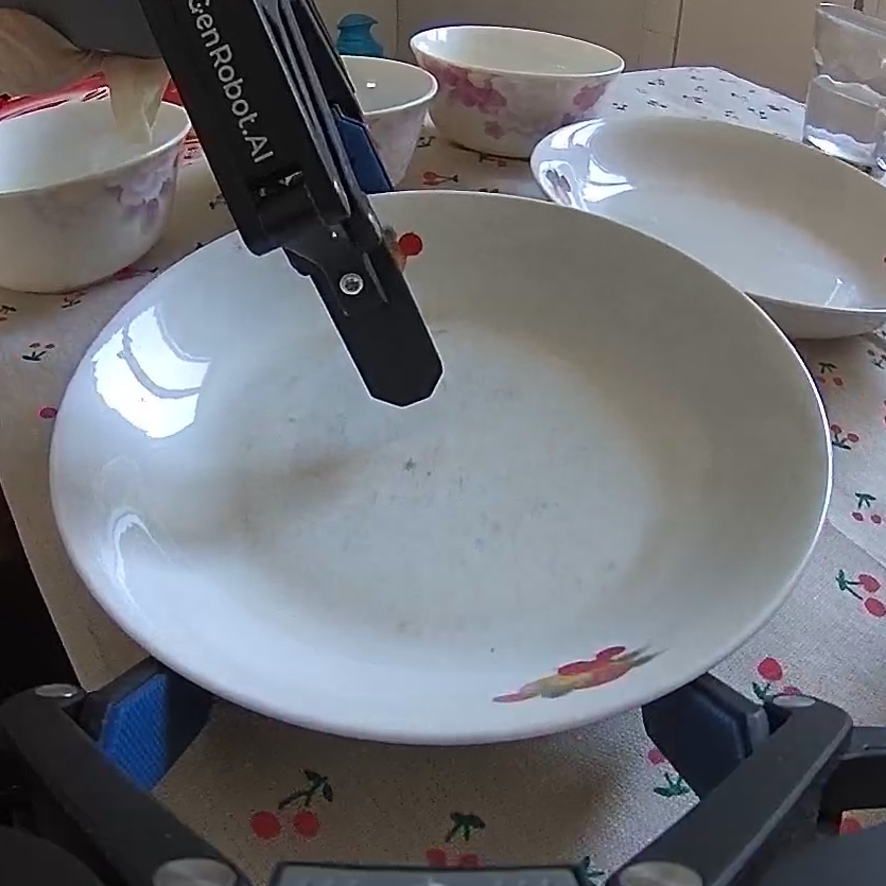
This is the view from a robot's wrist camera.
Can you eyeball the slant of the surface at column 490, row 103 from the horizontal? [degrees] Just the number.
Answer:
74
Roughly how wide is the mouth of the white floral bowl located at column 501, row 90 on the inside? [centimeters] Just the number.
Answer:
10.1
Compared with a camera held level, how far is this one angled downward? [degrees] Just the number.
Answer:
42
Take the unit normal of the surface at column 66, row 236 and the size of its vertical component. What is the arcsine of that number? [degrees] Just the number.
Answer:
21
